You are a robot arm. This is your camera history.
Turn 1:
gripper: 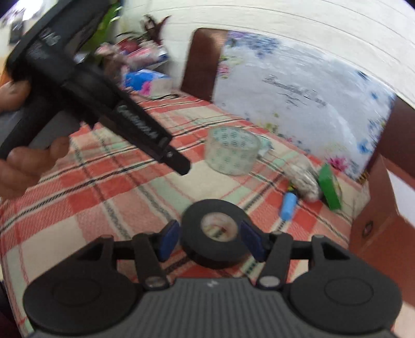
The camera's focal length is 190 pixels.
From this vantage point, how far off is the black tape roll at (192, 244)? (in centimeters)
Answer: 15.9 centimeters
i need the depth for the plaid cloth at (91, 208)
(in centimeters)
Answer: 18.1 centimeters
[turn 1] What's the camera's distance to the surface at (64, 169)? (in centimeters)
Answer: 21.4 centimeters
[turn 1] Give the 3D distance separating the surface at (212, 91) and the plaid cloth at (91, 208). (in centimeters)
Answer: 50.2 centimeters
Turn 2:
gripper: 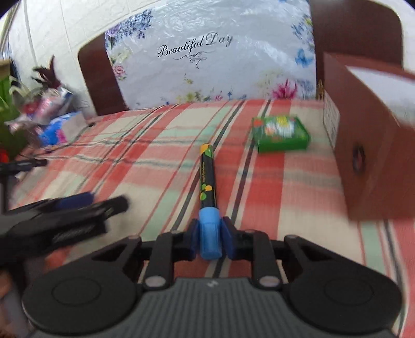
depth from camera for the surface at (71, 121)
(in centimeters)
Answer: 40.8 centimeters
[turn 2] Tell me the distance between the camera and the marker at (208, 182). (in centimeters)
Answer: 17.5 centimeters
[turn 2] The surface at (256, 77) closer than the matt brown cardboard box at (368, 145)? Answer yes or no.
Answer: No
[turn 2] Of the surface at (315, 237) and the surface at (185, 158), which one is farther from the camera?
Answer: The surface at (185, 158)
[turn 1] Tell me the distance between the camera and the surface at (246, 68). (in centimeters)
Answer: 45.6 centimeters
